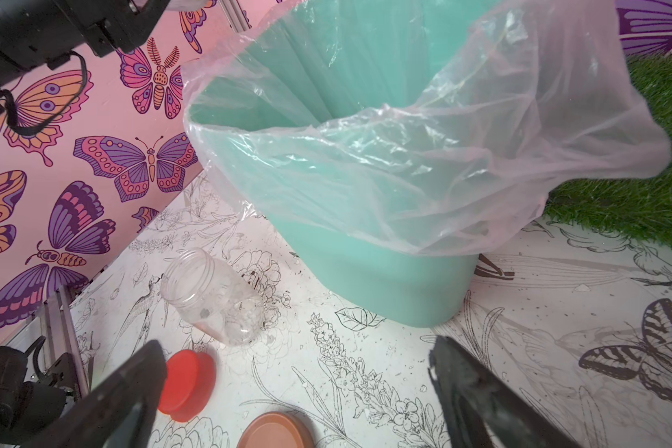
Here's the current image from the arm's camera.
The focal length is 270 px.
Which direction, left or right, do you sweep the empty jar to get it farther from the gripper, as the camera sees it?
left
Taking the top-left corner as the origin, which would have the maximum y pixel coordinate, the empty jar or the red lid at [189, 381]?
the red lid
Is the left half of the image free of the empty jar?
no
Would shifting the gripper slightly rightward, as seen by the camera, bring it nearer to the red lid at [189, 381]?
no
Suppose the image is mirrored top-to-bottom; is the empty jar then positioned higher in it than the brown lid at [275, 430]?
no
